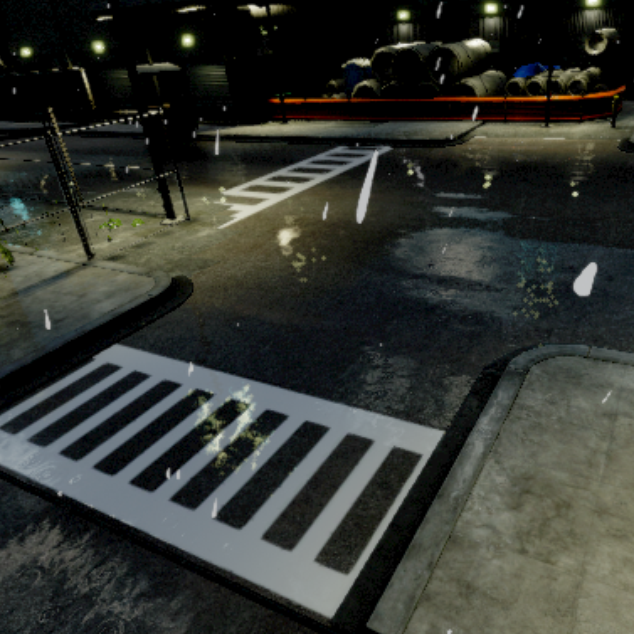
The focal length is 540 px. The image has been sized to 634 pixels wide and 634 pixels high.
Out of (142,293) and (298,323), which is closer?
(298,323)

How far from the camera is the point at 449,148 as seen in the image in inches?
902

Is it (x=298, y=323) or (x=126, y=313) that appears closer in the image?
(x=298, y=323)

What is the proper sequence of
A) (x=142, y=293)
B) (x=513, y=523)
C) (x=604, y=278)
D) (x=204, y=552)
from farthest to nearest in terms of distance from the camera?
(x=142, y=293), (x=604, y=278), (x=204, y=552), (x=513, y=523)

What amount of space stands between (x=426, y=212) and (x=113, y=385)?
32.3 ft

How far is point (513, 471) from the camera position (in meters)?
5.90

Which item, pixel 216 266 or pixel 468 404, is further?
pixel 216 266

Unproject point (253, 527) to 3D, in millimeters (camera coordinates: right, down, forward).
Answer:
(-674, 2363, 6209)

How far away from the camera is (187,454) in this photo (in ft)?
24.6

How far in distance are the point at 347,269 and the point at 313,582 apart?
312 inches

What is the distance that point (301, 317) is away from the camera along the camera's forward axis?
10599 mm

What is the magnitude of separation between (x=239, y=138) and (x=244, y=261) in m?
18.2

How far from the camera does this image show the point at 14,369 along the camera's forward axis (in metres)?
9.67

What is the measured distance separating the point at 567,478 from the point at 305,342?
5.20m

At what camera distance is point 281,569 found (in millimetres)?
5650

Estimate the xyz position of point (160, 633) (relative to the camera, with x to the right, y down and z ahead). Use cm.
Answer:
(-141, 295, 529)

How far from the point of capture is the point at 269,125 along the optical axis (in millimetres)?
33065

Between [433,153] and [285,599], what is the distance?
20261 millimetres

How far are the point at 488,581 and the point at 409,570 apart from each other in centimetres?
74

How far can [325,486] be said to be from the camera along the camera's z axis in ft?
21.5

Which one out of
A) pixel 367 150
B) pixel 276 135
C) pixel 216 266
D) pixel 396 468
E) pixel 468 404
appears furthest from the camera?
pixel 276 135

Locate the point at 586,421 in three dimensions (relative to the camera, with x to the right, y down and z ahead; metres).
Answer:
(3.43, 1.33, 6.41)

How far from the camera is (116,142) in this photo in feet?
109
